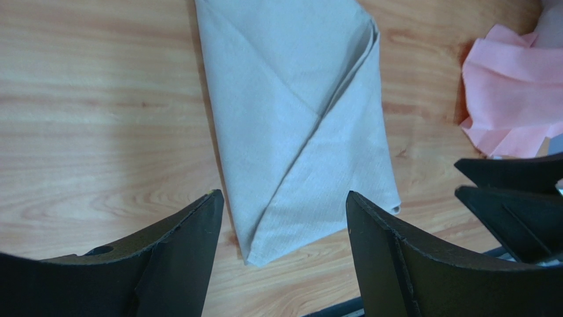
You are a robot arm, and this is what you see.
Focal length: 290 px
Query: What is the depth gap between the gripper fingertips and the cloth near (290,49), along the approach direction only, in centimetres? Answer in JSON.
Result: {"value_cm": 20.1}
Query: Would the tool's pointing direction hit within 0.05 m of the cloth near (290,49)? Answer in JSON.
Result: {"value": true}
